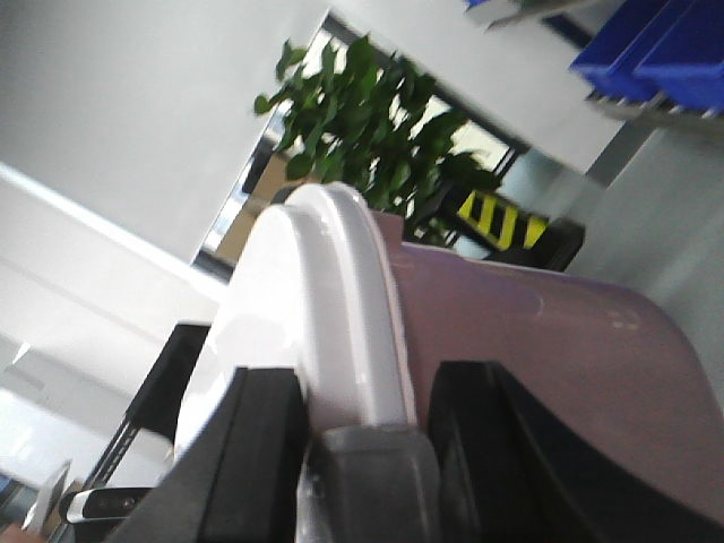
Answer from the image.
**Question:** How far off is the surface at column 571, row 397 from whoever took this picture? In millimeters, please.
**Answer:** 185

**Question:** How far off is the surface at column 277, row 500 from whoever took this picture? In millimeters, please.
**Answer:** 82

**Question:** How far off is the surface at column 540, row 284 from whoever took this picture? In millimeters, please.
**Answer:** 246

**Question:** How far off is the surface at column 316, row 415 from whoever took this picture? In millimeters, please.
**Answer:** 116

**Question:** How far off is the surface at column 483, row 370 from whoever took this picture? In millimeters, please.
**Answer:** 113

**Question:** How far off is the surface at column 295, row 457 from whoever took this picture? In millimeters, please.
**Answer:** 102

